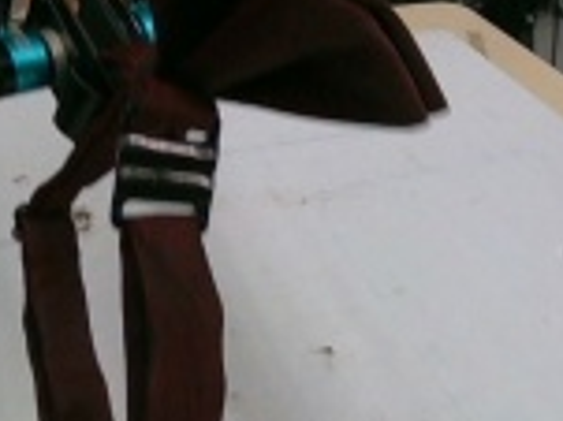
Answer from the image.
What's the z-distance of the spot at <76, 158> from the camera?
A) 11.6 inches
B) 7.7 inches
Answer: B
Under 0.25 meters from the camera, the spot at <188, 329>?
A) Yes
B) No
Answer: A
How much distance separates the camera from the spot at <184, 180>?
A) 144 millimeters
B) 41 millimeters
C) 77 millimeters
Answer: A
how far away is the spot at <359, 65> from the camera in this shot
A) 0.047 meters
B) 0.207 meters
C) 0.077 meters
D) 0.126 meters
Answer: D
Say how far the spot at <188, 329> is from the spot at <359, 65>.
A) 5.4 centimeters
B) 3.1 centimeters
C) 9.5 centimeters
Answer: A
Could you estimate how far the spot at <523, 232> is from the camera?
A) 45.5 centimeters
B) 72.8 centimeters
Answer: A
